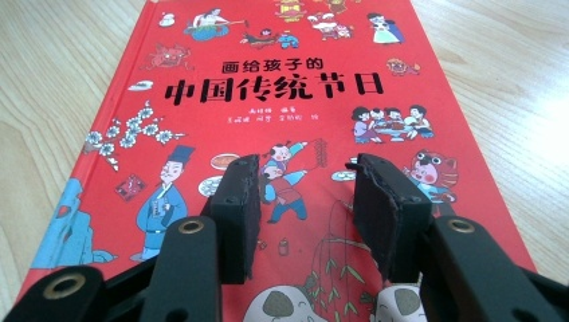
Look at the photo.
Question: how far away is the point at (54,205) from the camera in this shot
Use millimeters. Digits only.
Answer: 130

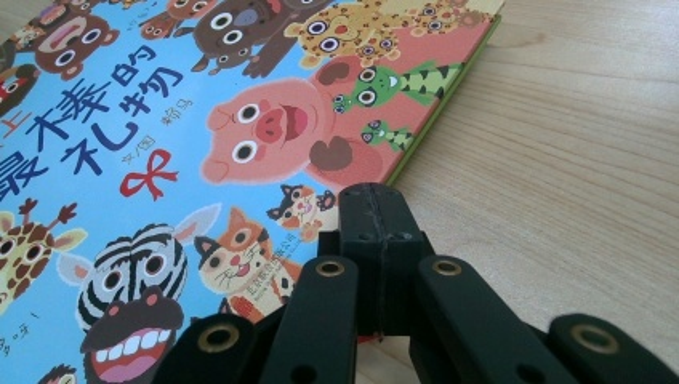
Question: how far away is the point at (638,220) from the camera in this shot
Use millimeters. Digits only.
Answer: 108

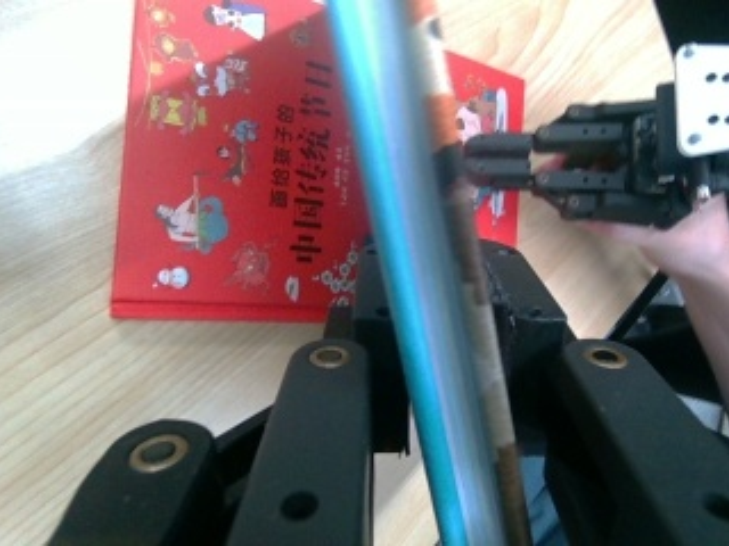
Question: how far away is the point at (591,80) from the camera in this shot
Use millimeters. Digits only.
Answer: 395

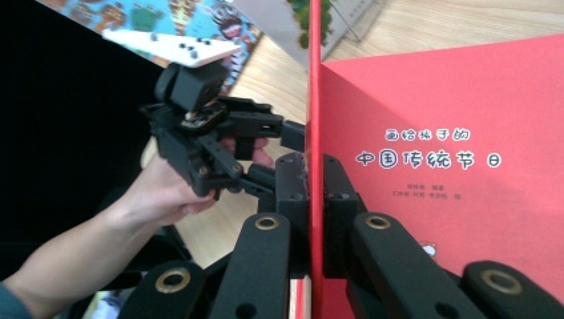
Question: how far away is the point at (378,112) from the camera in this shot
Use millimeters. Digits only.
Answer: 227

